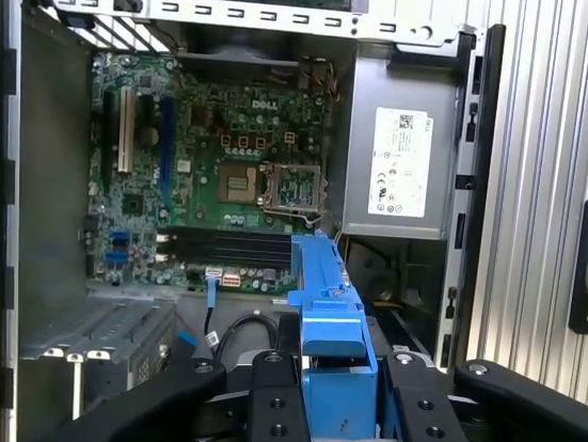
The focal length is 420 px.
| the spot at 48,106 z-depth (m) | 0.35 |
| sensor-to-spot at 265,290 distance (m) | 0.47 |
| farther item, the spot at 98,438 vs the spot at 567,72 | spot at 567,72 |
| camera range to the spot at 279,247 (m) | 0.46 |
| closer to viewer the spot at 511,295 vs the spot at 58,53 | spot at 58,53 |
| estimated 3D distance, the spot at 265,290 to the spot at 58,53 (m) | 0.30 |
